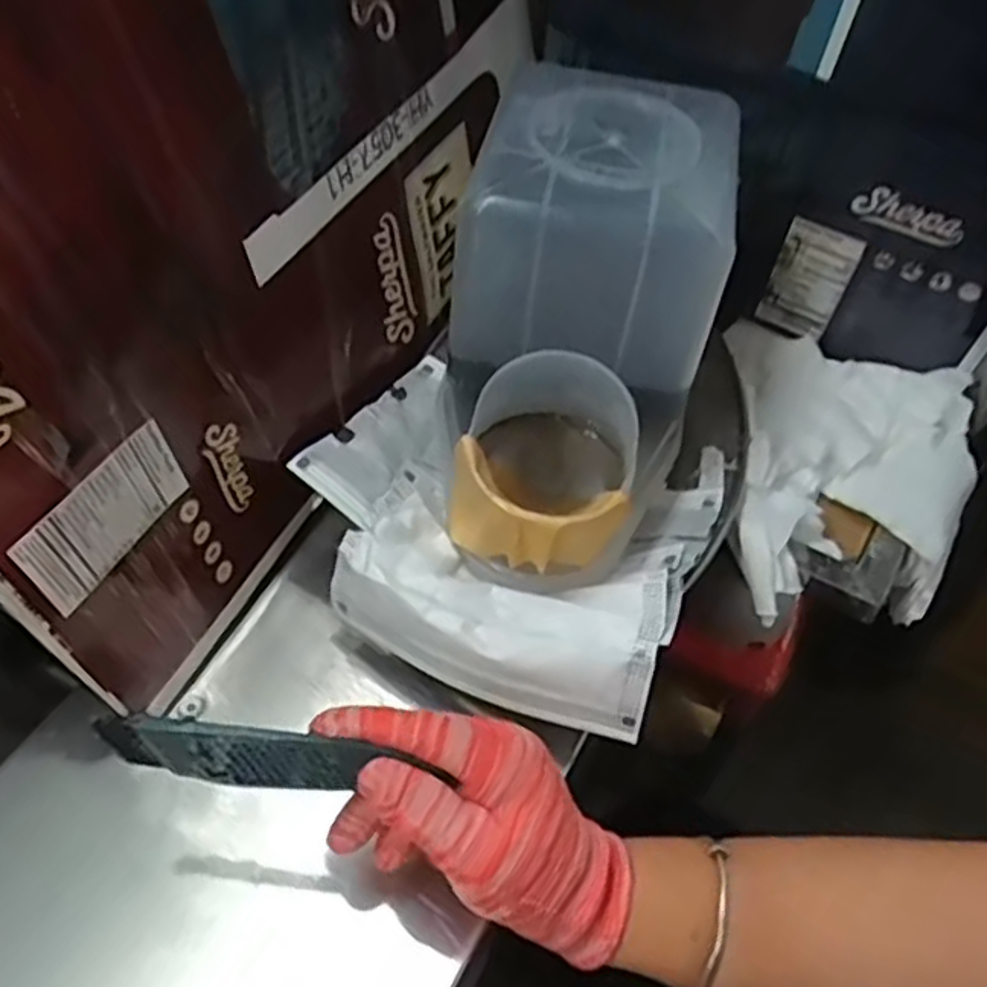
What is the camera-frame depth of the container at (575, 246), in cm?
48.0
